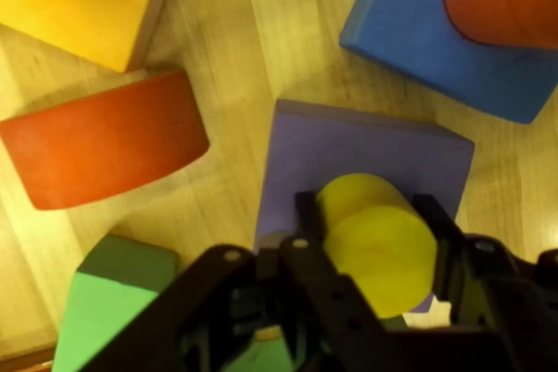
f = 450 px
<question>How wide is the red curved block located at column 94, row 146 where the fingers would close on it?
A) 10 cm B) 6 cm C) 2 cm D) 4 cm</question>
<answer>D</answer>
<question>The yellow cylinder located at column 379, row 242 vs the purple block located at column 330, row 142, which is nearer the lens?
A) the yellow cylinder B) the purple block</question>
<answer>A</answer>
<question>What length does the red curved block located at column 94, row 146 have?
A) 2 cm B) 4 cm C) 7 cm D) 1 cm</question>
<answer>C</answer>
